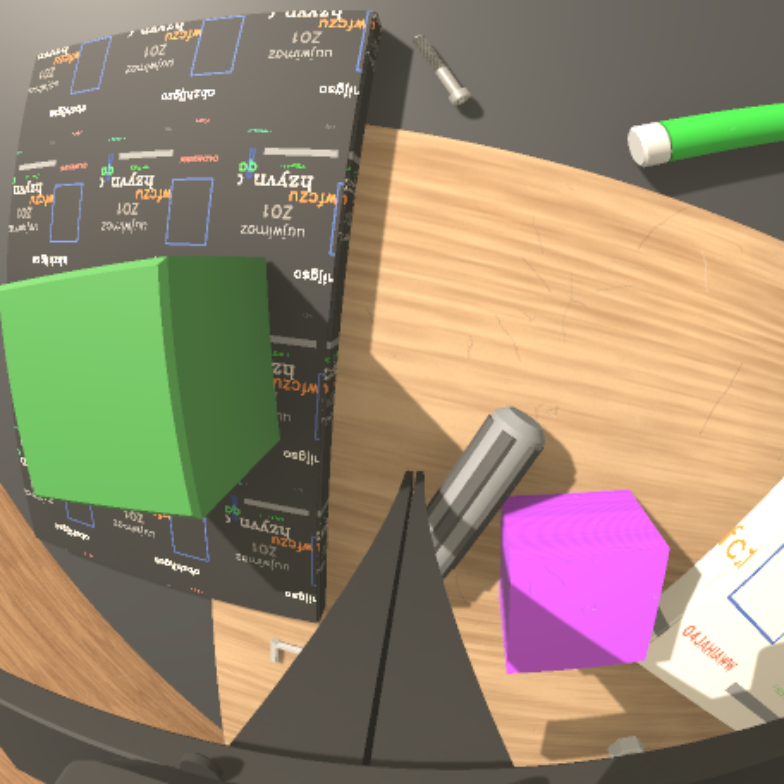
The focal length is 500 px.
do i go right to grab the book at x=210, y=183? Answer yes or no.
No.
Which side would I find the nut at x=626, y=747 on relative to my fingers, left or right?
Right, that's it.
Give the lateral move that would center the gripper on the block at x=578, y=580. Give it in millimetres. A rough figure will do.
46 mm to the right, approximately.
